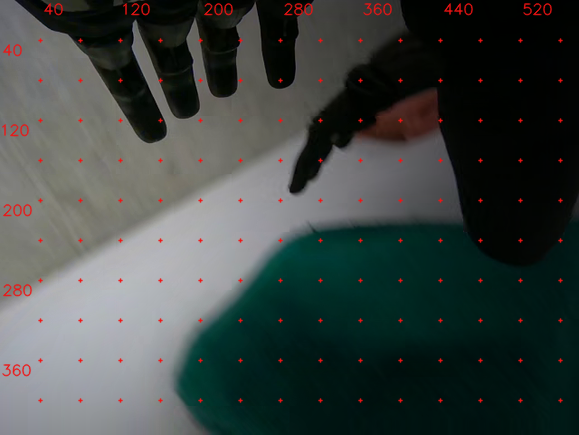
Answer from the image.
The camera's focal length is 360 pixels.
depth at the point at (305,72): 88.4 cm
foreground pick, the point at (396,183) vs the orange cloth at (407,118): The point at (396,183)
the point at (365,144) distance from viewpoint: 62.2 cm
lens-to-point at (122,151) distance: 64.9 cm
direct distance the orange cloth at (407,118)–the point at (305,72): 43.9 cm
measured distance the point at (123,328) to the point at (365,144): 46.7 cm
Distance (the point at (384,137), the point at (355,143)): 6.6 cm
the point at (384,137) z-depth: 60.1 cm
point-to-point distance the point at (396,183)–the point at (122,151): 49.3 cm
